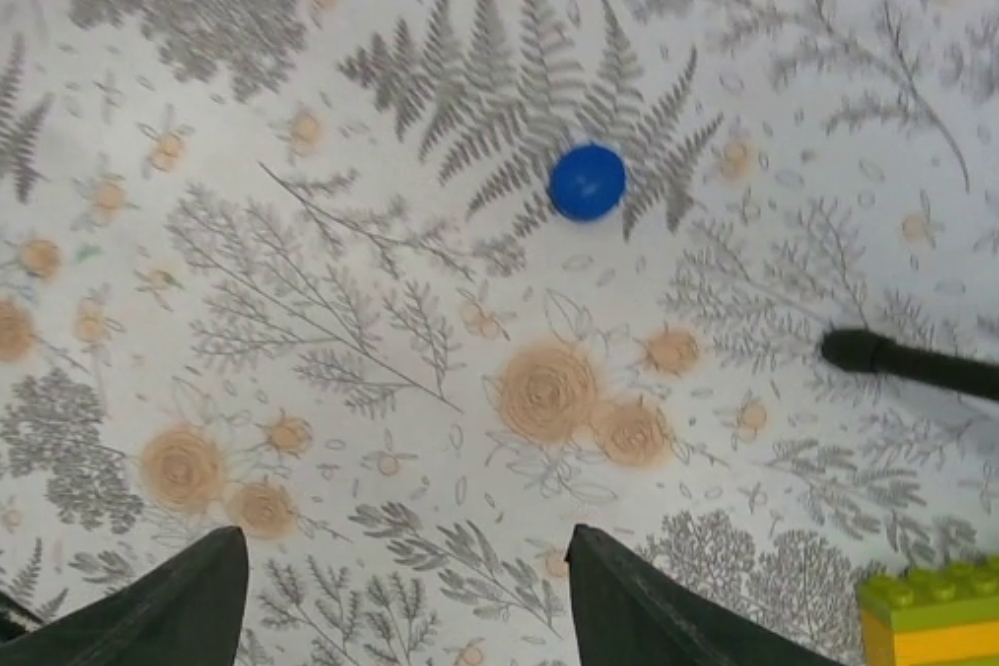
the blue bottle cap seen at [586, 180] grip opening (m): 0.030
